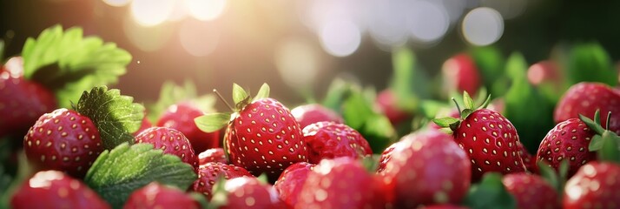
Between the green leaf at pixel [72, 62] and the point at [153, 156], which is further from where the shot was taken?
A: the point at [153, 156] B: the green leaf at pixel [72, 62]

B: the green leaf at pixel [72, 62]

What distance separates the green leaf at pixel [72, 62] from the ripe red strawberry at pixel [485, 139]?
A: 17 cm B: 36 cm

A: 17 cm

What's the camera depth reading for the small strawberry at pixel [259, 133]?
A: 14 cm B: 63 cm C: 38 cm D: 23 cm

C: 38 cm

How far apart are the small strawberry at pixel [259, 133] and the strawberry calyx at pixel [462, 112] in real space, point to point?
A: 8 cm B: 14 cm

A: 8 cm

